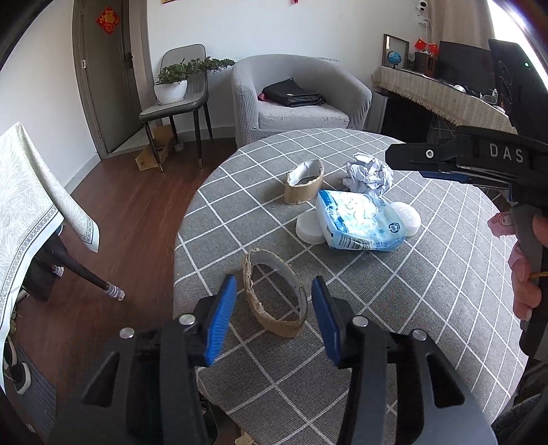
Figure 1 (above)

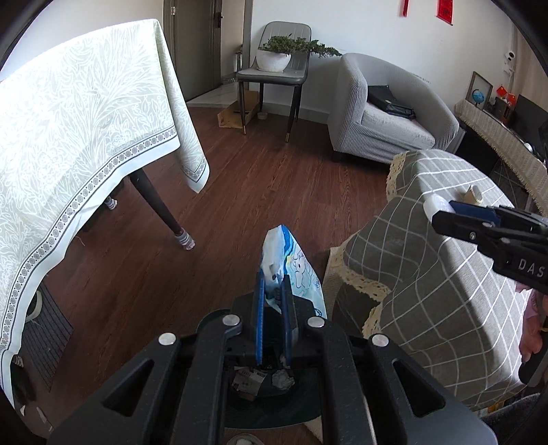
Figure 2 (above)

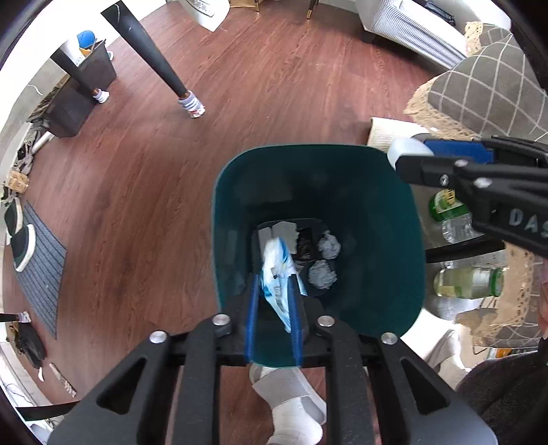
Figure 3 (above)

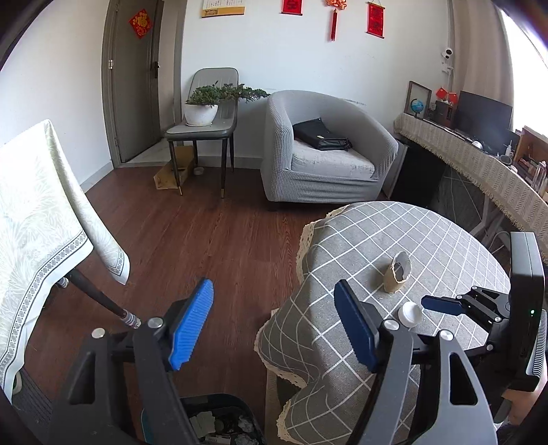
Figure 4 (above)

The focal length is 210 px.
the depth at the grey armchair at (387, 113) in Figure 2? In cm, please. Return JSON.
{"value_cm": 93}
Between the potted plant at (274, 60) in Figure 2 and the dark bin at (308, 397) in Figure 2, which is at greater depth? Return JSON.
{"value": "potted plant"}
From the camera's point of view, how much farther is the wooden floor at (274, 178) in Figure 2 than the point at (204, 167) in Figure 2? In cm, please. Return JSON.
{"value_cm": 54}
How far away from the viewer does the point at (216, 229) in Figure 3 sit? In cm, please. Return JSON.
{"value_cm": 20}
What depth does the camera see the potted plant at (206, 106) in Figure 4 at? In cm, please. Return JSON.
{"value_cm": 106}
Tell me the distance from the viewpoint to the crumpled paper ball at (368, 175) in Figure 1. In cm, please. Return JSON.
{"value_cm": 19}
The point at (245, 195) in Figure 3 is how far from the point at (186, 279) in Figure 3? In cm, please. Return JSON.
{"value_cm": 29}
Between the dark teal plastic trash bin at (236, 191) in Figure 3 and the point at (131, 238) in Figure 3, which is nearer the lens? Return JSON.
{"value": "dark teal plastic trash bin at (236, 191) in Figure 3"}
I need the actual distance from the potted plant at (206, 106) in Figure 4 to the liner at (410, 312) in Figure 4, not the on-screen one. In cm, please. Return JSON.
{"value_cm": 131}
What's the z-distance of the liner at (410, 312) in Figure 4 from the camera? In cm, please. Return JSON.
{"value_cm": 19}
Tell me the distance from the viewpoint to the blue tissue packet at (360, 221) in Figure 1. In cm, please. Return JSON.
{"value_cm": 16}
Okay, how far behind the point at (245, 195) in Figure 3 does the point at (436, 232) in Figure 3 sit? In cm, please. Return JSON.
{"value_cm": 7}
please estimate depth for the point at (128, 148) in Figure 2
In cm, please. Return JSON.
{"value_cm": 29}
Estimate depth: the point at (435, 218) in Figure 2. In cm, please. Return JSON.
{"value_cm": 13}
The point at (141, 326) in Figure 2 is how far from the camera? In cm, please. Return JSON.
{"value_cm": 54}
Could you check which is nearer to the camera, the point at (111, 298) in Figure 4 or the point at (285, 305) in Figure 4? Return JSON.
{"value": "point at (285, 305) in Figure 4"}
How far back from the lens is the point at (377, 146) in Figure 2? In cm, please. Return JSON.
{"value_cm": 96}
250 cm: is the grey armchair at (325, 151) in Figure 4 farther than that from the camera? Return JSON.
{"value": false}
